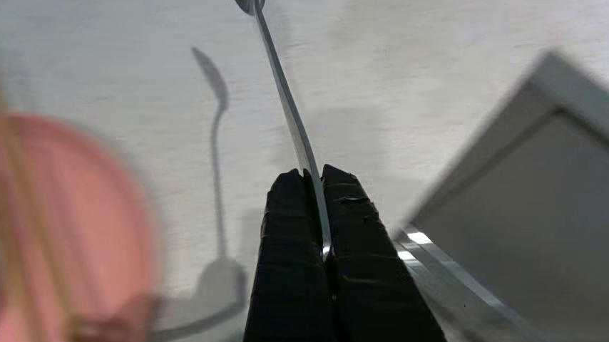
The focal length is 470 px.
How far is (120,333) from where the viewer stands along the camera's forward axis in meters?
0.250

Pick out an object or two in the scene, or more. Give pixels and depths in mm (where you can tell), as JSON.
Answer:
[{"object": "white counter", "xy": [111, 28], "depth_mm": 325}, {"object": "pink plate", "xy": [103, 228], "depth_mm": 273}, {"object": "grey metal spoon", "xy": [282, 85]}]

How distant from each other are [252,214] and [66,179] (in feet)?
0.387

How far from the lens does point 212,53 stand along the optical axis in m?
0.328

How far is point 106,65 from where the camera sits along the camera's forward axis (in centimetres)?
31.5

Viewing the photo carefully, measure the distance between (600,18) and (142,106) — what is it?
0.356 m

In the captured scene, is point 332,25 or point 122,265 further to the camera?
point 332,25

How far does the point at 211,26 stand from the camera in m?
0.336

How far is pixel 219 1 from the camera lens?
0.345 m

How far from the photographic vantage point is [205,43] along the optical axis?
0.329m

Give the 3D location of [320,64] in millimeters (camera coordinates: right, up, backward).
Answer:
(10, 75, -334)

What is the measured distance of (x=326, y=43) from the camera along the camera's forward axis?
13.43 inches

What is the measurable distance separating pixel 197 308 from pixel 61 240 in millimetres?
93

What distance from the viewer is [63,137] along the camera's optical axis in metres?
0.287

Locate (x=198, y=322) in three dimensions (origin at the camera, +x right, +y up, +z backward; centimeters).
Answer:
(-6.2, -8.7, -25.9)

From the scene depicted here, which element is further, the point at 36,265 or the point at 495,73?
the point at 495,73

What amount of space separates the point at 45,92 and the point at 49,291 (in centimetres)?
13.2
